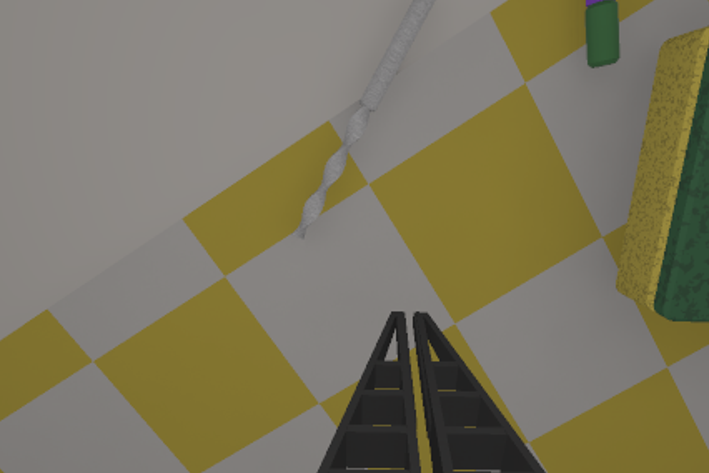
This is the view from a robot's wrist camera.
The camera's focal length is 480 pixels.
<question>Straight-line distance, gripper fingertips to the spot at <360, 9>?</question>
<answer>81 mm</answer>
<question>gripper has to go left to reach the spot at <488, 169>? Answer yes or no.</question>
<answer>no</answer>
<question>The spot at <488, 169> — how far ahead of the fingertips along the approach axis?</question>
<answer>31 mm</answer>
